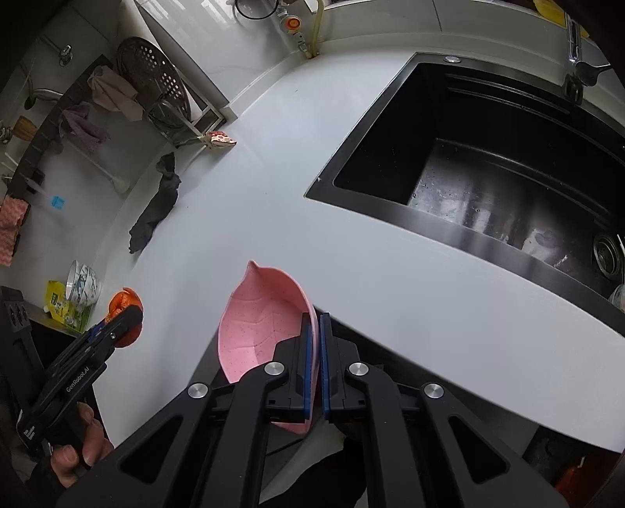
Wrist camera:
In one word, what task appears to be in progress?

Tidying

Give the depth of the spot at (124, 302) relative to the camera. (Unit: cm) Leave out the unit.

16.1

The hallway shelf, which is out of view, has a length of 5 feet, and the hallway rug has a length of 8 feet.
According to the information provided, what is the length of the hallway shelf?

5 feet

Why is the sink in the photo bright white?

The sink is not bright white; it is black or dark grey.

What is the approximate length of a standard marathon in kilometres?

About 42.2 kilometres

Camera-to-spot at (431, 120) range? (Unit: cm) Leave out the unit.

39.0

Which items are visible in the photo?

Sink, faucet, countertop, pink leaf-shaped dish, grippers, hand, hanging cloths

